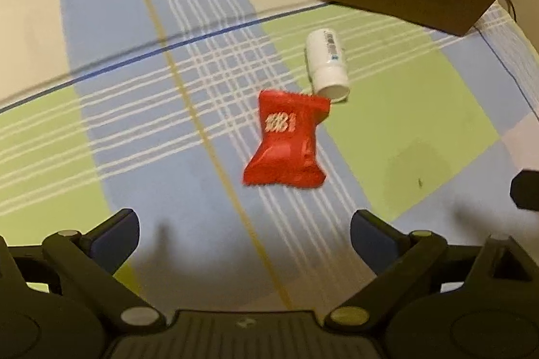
[request] how long the small white bottle is?
(A) 15 centimeters
(B) 5 centimeters
(C) 9 centimeters
[reply] B
[request] Could a parallel gripper set to 5.8 centimeters close around the small white bottle?
(A) Yes
(B) No
[reply] A
[request] The checked tablecloth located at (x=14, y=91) — depth?
(A) 47 centimeters
(B) 22 centimeters
[reply] B
[request] How far is the small white bottle located at (x=328, y=57) away from the checked tablecloth?
(A) 22 centimeters
(B) 3 centimeters
(C) 12 centimeters
(D) 6 centimeters
[reply] A
[request] Give the depth of the red snack packet relative to the camera.
(A) 47 centimeters
(B) 21 centimeters
[reply] B
